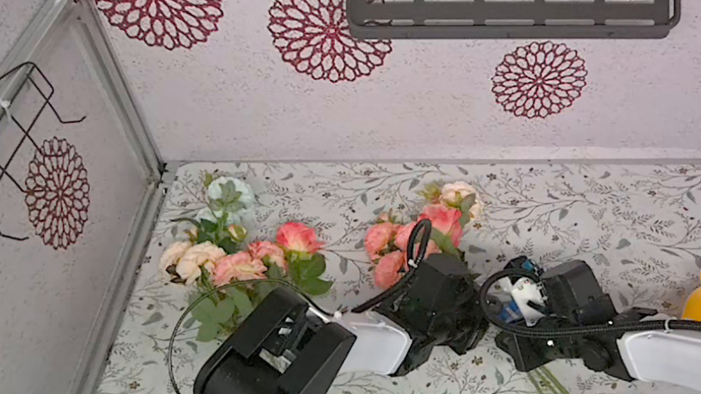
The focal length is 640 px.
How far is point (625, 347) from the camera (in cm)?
67.8
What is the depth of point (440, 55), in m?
1.10
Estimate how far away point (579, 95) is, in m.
1.18
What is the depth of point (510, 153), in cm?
127.4
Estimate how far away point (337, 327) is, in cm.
58.2
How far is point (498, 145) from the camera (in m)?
1.26
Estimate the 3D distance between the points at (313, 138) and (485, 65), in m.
0.36
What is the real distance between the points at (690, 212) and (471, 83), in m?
0.46
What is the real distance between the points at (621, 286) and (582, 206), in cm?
18.6
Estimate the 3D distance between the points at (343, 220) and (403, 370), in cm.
45.3
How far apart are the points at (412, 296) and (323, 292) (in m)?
0.30
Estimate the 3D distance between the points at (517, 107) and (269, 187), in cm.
49.0
